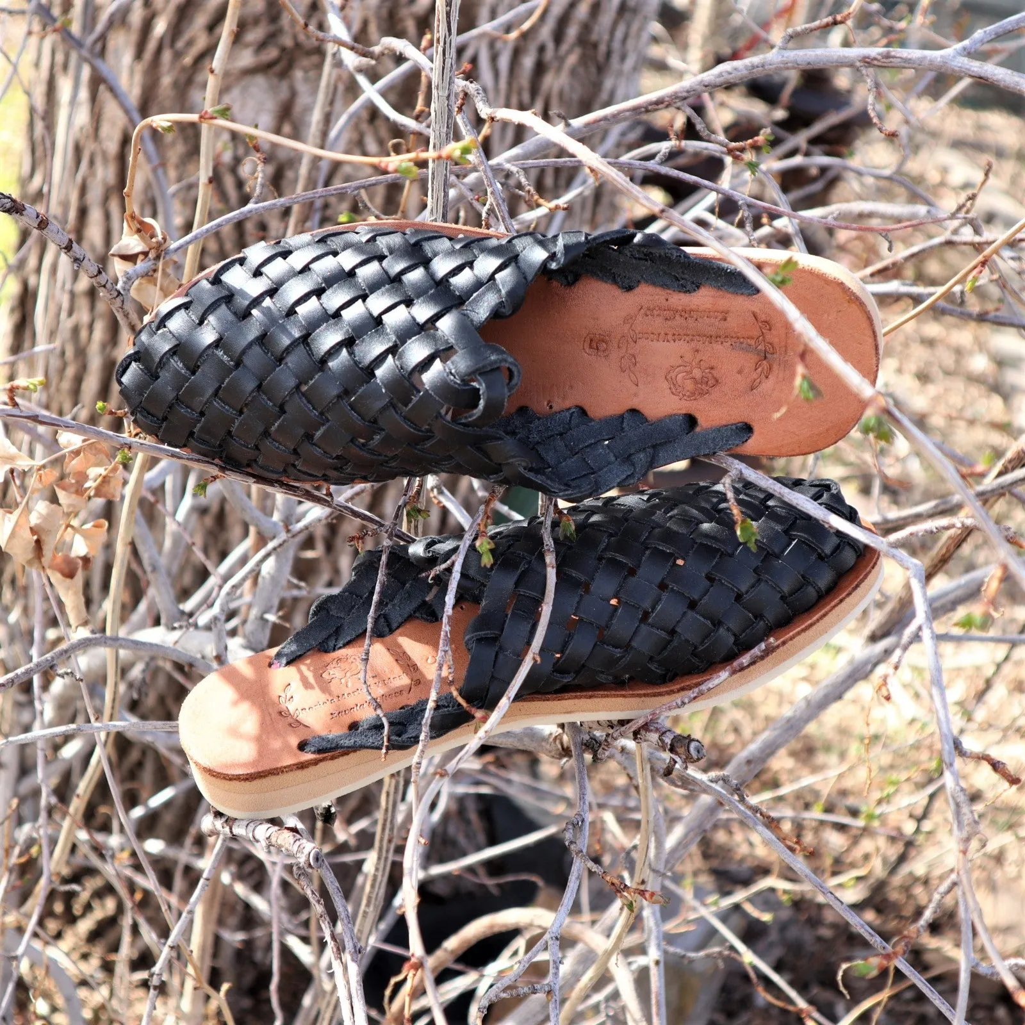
Q1. Give me the width of the black woven leather sandal at column 491, row 360, please.
A1. Approximately 81 millimeters.

Q2. Width of the dry brown leaf at column 138, row 255 please.
A2. Approximately 19 millimeters.

Q3. how long the leather outsole at column 400, row 671 is?
A3. Approximately 250 millimeters.

Q4. Estimate the distance between the camera and the black woven leather sandal at column 491, row 360.
A4. Approximately 498 millimeters.

Q5. what length is the black woven leather sandal at column 491, row 360
A5. Approximately 249 millimeters.

Q6. Depth of the leather outsole at column 400, row 671 from the viewer?
A6. Approximately 575 millimeters.

